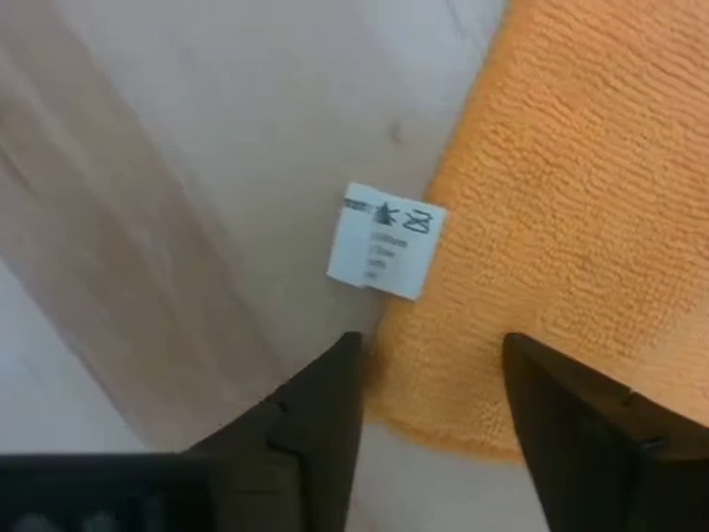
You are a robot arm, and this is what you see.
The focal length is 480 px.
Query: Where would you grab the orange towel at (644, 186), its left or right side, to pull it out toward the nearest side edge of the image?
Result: right
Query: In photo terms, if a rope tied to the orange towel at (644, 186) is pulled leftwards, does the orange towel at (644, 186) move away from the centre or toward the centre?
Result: toward the centre
